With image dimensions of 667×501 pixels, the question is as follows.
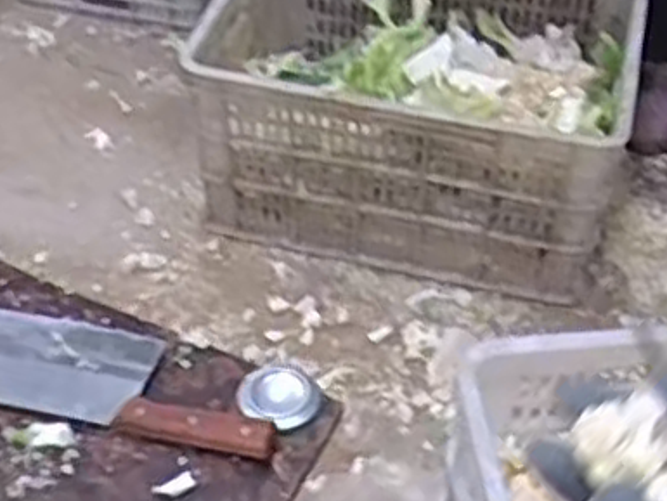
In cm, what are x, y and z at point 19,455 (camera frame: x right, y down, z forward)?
(-24.0, 15.7, 82.5)

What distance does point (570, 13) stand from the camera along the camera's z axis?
1.49 metres

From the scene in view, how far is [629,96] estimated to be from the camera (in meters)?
1.23

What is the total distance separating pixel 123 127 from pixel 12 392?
2.690ft

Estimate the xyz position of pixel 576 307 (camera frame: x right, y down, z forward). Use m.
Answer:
(0.318, 0.075, 1.386)

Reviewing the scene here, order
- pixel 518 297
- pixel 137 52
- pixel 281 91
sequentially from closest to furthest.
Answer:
pixel 281 91
pixel 518 297
pixel 137 52

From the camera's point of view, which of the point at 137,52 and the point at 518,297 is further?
the point at 137,52

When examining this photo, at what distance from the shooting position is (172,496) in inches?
31.42

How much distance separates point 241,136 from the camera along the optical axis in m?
1.33

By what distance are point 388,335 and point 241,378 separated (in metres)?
0.45

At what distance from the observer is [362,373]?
1275 millimetres

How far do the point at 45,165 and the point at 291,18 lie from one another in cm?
42.9

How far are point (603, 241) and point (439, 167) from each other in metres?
0.32

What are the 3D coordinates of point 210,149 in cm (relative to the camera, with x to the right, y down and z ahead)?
(-15.7, -12.8, 135.9)

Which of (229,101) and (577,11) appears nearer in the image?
(229,101)

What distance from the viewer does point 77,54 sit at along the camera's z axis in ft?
5.82

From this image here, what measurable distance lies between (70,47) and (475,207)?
0.83m

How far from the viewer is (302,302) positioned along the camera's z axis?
1368 millimetres

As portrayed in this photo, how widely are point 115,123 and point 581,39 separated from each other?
70.6cm

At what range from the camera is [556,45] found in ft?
4.92

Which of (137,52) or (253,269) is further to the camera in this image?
(137,52)

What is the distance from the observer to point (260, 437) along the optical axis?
81.6 centimetres

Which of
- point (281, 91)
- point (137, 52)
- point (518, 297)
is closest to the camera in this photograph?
point (281, 91)
